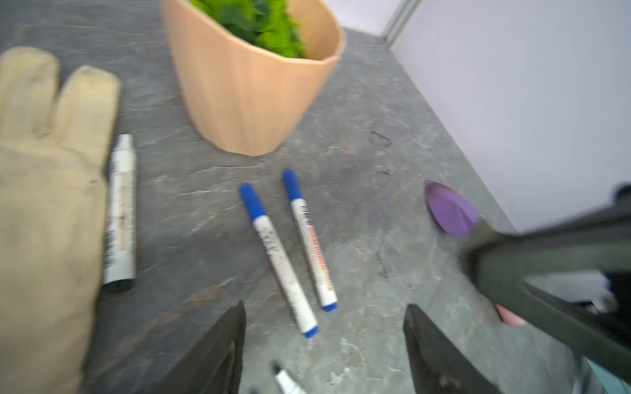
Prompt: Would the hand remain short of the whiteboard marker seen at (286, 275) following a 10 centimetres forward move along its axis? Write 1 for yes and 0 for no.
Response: 0

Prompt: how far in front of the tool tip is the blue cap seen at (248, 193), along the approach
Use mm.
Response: 128 millimetres

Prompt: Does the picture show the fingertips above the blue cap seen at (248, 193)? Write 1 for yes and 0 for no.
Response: 0

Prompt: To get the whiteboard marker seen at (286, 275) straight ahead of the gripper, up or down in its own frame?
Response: Down

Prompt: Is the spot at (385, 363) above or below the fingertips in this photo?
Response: Below

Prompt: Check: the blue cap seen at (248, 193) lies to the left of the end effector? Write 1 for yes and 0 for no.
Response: 1

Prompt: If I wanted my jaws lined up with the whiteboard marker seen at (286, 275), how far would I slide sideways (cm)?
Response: Left: 2.7 centimetres

